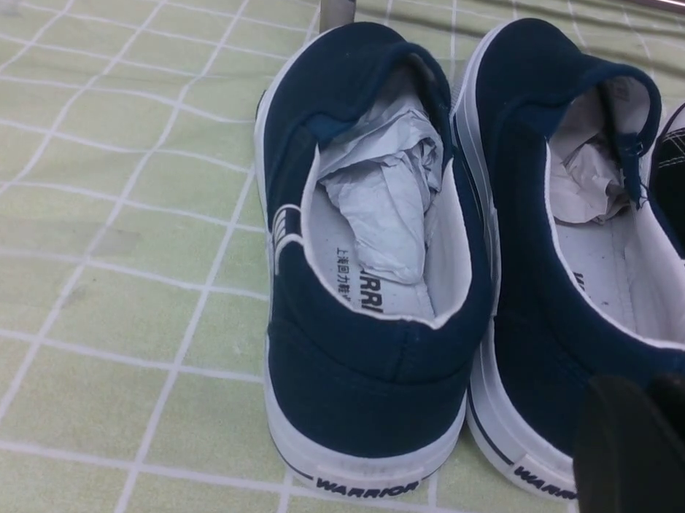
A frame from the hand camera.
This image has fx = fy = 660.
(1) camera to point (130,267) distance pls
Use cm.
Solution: Maybe 27.5 centimeters.
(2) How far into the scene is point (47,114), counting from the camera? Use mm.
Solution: 342 millimeters.
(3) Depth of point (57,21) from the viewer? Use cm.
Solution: 40.8 centimeters.
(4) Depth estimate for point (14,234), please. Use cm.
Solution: Roughly 28.1 centimeters.
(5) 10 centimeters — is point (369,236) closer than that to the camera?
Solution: no
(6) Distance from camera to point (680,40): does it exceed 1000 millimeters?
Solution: no
